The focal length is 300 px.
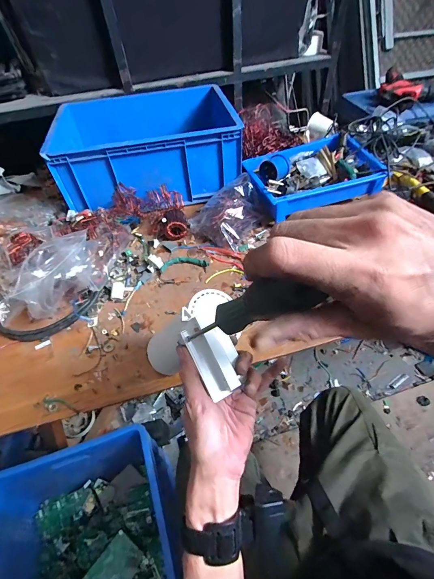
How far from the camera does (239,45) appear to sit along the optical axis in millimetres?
961

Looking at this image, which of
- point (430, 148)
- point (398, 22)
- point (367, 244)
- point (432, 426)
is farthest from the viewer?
point (398, 22)

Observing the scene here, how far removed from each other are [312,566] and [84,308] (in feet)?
1.958

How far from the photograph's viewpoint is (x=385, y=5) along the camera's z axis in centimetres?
154.3

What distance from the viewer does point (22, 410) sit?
48.8cm

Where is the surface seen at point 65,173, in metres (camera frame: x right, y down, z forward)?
(-0.364, -0.279, 0.714)

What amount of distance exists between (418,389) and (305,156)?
0.983m

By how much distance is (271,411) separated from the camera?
1169 mm

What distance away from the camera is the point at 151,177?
762mm

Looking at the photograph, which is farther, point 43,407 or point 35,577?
point 35,577

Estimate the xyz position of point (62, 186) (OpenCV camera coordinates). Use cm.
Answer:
(-38.2, -25.3, 73.7)

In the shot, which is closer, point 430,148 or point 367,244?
point 367,244

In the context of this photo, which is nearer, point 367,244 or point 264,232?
point 367,244

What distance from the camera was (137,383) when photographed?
0.518 m

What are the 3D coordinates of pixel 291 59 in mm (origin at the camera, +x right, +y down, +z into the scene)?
(272, -835, 1084)

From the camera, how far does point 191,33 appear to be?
2.940ft

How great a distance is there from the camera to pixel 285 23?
981 mm

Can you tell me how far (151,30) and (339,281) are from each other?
42.54 inches

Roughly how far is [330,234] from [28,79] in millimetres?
1310

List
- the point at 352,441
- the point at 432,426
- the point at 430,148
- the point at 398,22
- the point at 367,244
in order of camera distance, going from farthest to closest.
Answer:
the point at 398,22
the point at 432,426
the point at 430,148
the point at 352,441
the point at 367,244

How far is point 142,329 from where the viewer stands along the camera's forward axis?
1.914ft

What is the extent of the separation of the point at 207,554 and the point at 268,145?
0.879 m

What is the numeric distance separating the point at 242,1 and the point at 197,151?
549mm
